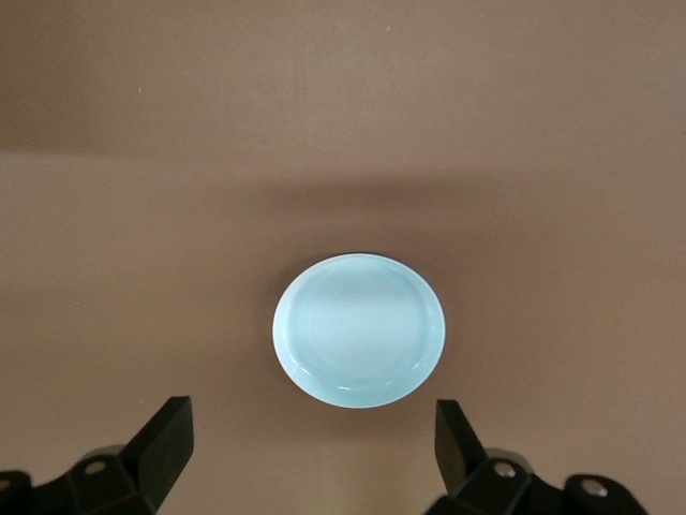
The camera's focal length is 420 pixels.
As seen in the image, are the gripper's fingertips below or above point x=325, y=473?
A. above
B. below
A
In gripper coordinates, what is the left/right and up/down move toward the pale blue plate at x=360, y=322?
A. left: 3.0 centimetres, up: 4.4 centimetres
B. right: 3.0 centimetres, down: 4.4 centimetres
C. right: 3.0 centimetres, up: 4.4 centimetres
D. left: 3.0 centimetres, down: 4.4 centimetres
B
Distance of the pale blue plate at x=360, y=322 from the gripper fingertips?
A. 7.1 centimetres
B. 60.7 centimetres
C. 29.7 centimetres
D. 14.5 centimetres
C
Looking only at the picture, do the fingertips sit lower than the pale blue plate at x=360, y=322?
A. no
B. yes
B
